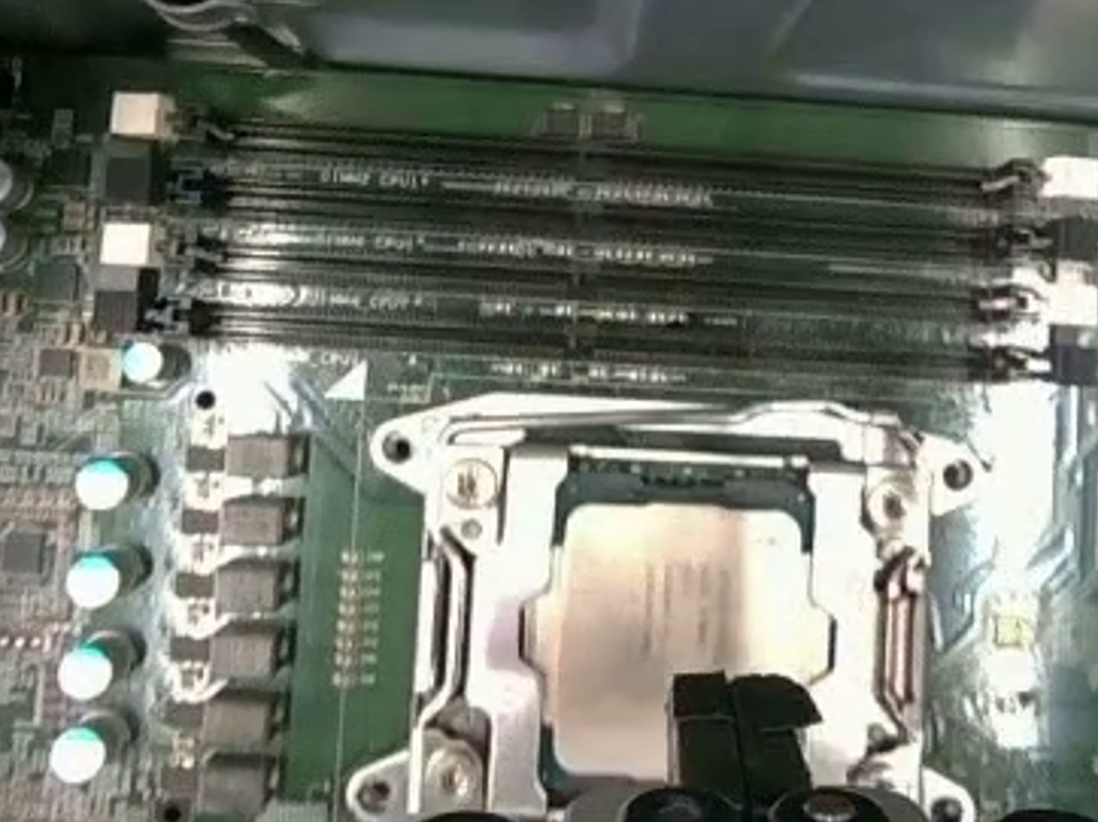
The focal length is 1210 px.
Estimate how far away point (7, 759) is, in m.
0.189
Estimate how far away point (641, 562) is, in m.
0.192
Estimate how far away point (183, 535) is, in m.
0.194
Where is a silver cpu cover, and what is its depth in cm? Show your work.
Pixel: (620, 544)
Opposite edges: (423, 610), (927, 621)
Apparent size = √((927 - 423)² + (621 - 610)²) = 504 px
Actual size ≈ 8.2 cm
Distance from the camera = focal length · actual size / apparent size = 1210 · 8.2 / 504 = 19.7 cm
